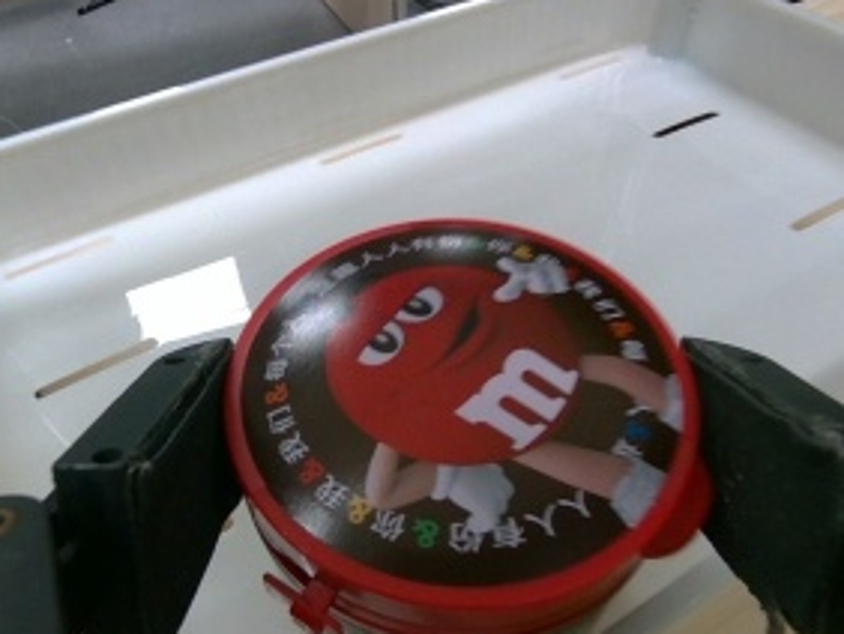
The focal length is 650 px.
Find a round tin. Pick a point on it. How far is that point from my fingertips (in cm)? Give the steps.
Where the fingertips would meet: at (459, 369), depth: about 11.2 cm
Round tin: at (465, 417), depth: about 8.2 cm
Ahead = object depth - fingertip depth = 8.2 - 11.2 = -3.0 cm
Right of the fingertips: about -0.2 cm
Down from the fingertips: about 0.4 cm
Distance = sqrt(ahead^2 + right^2 + down^2) = sqrt((-3.0)^2 + (-0.2)^2 + 0.4^2) = 3.0 cm
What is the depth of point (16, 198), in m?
0.21
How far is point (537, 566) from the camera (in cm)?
7.0
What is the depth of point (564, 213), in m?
0.24
